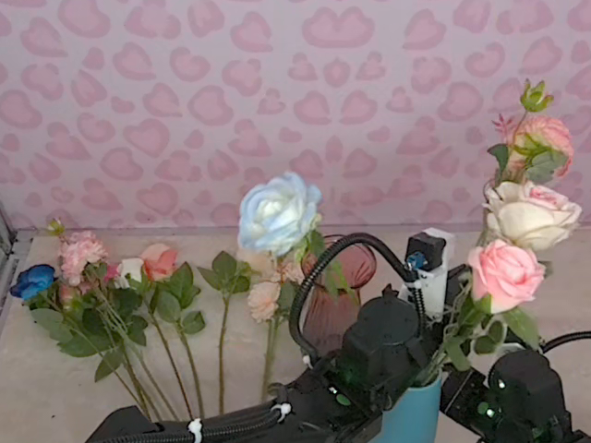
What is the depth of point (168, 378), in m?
1.03
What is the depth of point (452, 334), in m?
0.73
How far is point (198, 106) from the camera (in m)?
1.08
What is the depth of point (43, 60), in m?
1.01
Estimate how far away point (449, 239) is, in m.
0.70
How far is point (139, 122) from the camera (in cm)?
109.7
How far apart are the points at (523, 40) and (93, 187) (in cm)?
73.3
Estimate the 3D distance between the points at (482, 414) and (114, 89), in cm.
71.6
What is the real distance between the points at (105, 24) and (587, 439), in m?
0.82
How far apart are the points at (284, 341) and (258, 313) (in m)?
0.06
